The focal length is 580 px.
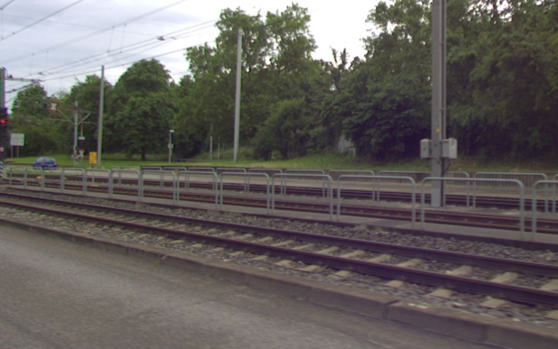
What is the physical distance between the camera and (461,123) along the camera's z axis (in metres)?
28.2

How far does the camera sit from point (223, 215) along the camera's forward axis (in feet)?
46.1

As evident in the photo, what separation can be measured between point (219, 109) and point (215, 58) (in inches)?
193

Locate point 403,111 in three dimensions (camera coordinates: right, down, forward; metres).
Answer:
(6.91, -3.38, 31.30)

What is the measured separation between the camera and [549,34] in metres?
23.2

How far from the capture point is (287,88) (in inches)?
2085

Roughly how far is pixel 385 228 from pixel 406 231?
0.50 metres

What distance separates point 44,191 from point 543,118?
21.3 m

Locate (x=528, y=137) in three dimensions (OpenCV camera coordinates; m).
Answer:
(11.60, -1.66, 25.45)

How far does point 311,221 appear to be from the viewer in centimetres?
1179

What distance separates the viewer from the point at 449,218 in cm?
1118

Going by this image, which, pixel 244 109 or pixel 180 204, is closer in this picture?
pixel 180 204

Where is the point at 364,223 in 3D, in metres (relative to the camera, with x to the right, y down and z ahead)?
(1.62, 0.90, 10.78)

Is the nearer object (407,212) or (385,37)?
(407,212)

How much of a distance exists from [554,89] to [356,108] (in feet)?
41.0

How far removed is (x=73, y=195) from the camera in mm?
21479

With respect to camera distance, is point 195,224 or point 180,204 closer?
point 195,224

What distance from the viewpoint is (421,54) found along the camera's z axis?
124 feet

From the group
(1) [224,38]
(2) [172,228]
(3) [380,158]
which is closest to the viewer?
(2) [172,228]

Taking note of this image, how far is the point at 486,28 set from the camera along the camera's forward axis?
104 ft

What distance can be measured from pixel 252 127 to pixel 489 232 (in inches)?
1834

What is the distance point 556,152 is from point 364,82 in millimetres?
13163

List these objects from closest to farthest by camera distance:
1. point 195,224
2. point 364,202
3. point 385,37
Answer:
1. point 195,224
2. point 364,202
3. point 385,37
